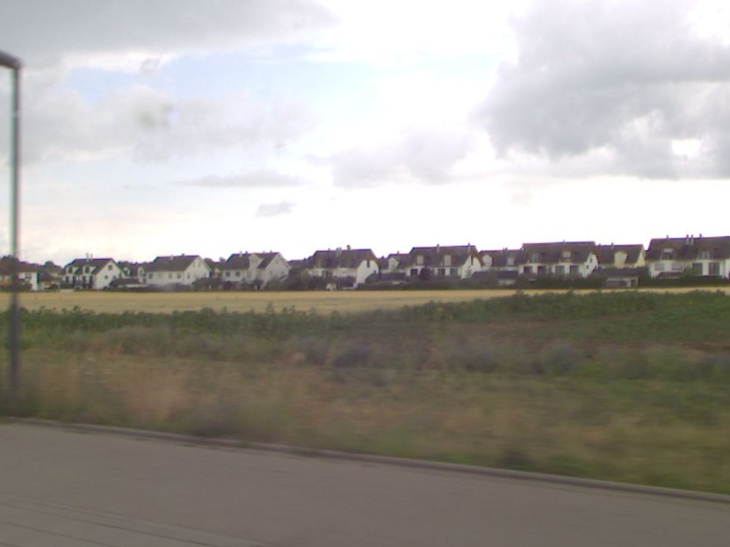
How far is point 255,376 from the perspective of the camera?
17.6 m

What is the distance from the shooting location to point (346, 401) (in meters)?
12.7

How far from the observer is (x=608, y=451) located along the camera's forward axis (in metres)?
8.71

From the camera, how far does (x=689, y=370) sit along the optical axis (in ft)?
55.0

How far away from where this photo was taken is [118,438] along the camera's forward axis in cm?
870

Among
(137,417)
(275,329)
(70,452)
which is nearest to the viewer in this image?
(70,452)

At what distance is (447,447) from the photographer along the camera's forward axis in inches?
341

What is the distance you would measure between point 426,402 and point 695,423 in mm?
3841

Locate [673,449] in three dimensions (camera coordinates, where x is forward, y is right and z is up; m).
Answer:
(8.70, 3.12, -1.72)

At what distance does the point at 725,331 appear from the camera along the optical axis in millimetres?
34274

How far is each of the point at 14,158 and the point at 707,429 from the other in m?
8.93

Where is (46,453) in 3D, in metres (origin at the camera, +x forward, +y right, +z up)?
(7.86, -2.91, -1.59)

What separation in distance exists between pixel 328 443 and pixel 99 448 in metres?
2.18

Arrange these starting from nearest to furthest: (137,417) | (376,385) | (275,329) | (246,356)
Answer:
(137,417) → (376,385) → (246,356) → (275,329)

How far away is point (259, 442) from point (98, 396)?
301 centimetres

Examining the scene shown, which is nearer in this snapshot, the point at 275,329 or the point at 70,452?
the point at 70,452

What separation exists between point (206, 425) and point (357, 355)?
12402 millimetres

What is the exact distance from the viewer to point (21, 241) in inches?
413

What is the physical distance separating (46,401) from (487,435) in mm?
5178

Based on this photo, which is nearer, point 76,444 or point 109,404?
point 76,444

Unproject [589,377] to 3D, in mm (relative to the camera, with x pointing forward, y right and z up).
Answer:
(17446, 4550, -2024)

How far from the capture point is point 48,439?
8.71 meters

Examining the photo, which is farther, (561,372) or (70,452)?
(561,372)
